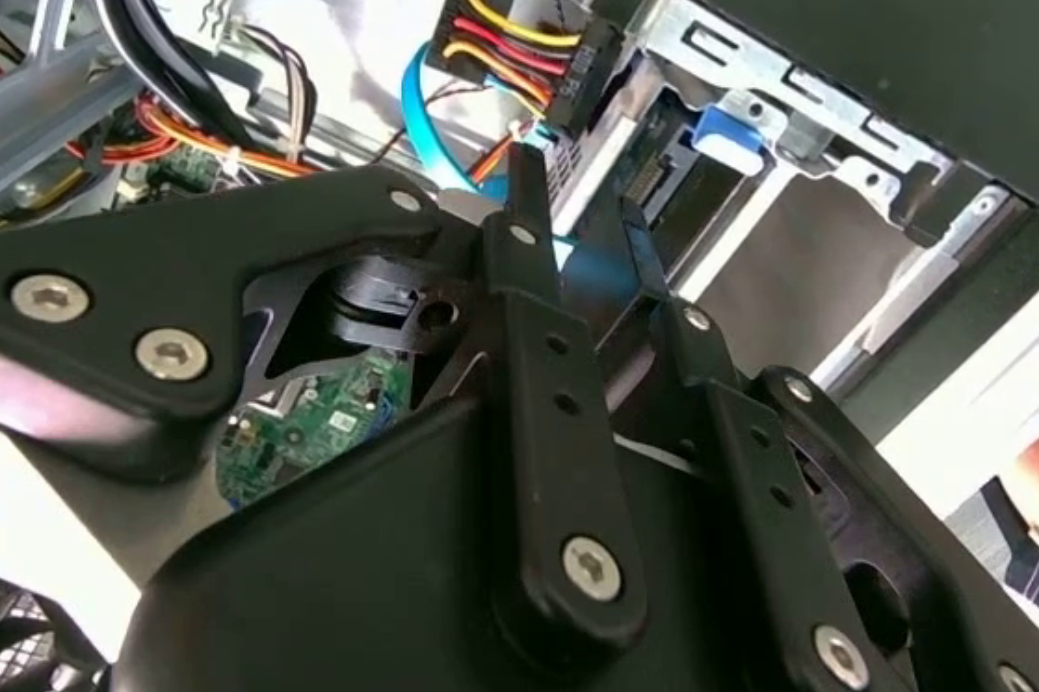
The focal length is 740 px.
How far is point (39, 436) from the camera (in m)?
0.066
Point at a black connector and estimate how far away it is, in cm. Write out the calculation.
Position in the image: (580, 88)
Edge pixels: (561, 129), (612, 24)
Size in pixels = √((612 - 561)² + (129 - 24)²) = 117 px
Physical size ≈ 2.3 cm
Distance from the camera = focal length · physical size / size in pixels = 740 · 2.3 / 117 = 14.5 cm
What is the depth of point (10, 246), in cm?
7.1
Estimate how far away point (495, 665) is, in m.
0.061
